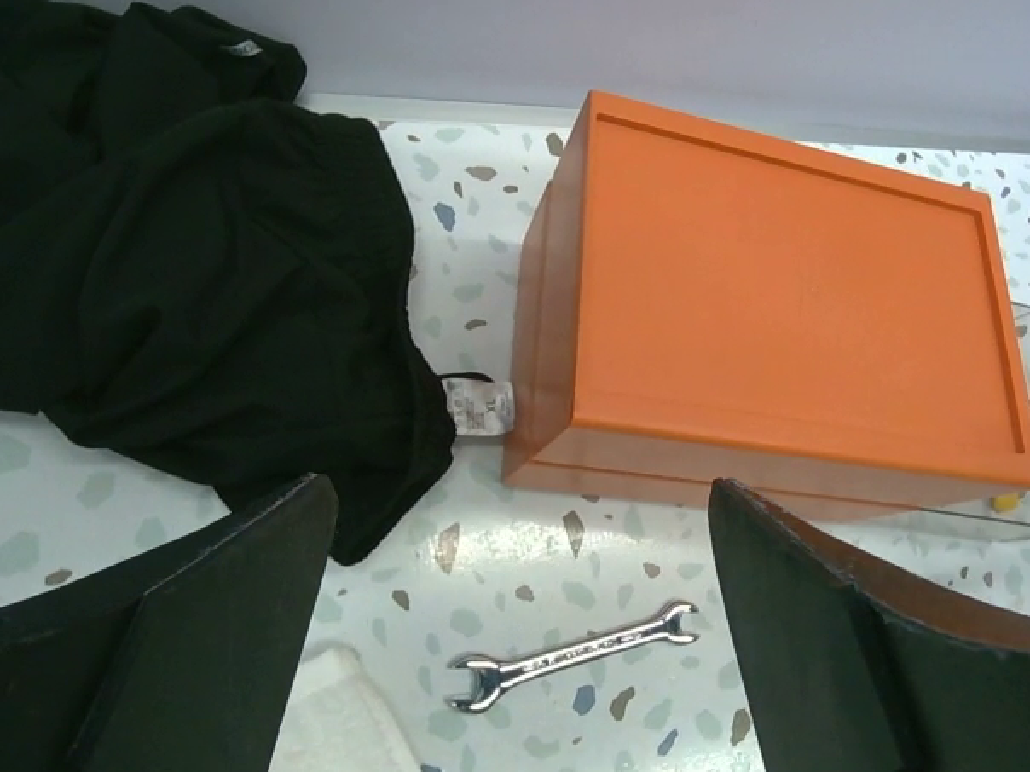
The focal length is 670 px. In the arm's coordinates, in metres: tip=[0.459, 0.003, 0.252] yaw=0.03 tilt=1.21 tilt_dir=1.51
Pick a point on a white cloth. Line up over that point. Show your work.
White cloth: pixel (350, 725)
Where the gripper would land: (433, 572)
Offset right in the picture ~ -0.037 m
Offset up in the picture ~ -0.074 m
Picture right, in the arm's axes = (cos(yaw), sin(yaw)) = (cos(0.03), sin(0.03)) = (1.000, 0.030)
Picture up, in the arm's axes = (-sin(yaw), cos(yaw)) = (-0.030, 1.000)
Move = offset right * picture right + offset up * picture up = -0.037 * (1.000, 0.030) + (-0.074) * (-0.030, 1.000) = (-0.035, -0.075) m
Target = tip + move = (0.459, 0.003) + (-0.035, -0.075) = (0.424, -0.072) m
Length of the move = sqrt((-0.035)**2 + (-0.075)**2) = 0.083 m
Already lined up (within 0.02 m)? 0.083 >= 0.02, so no
